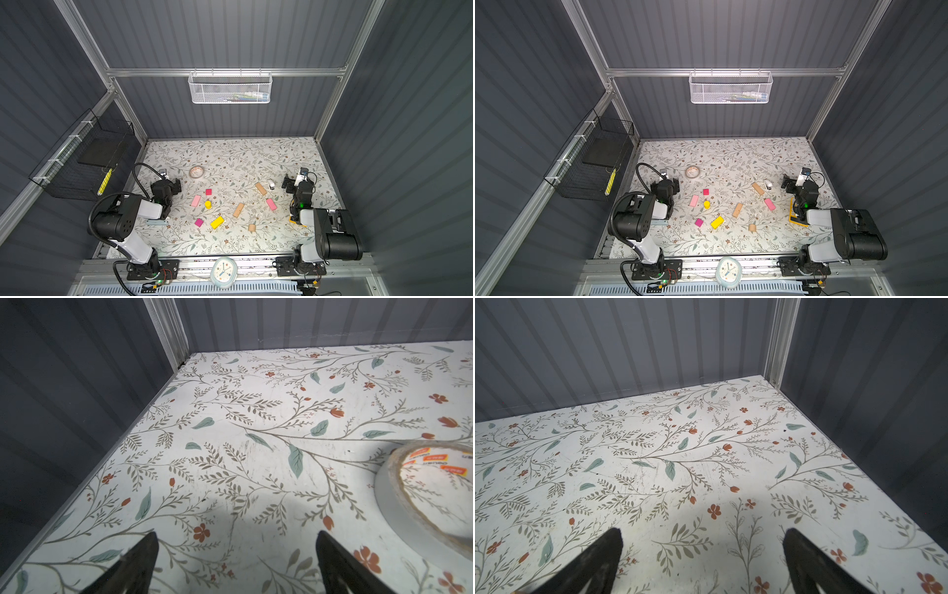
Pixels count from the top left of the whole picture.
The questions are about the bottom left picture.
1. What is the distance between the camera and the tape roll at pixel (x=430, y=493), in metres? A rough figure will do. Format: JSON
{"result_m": 0.14}
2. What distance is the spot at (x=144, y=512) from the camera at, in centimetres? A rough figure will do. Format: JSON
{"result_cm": 17}
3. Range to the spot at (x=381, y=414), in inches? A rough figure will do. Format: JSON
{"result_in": 8}
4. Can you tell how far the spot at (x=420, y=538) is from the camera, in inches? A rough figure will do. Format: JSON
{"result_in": 4}
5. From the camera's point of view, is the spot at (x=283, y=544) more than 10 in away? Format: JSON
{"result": false}
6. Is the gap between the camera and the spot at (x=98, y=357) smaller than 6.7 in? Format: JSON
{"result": false}
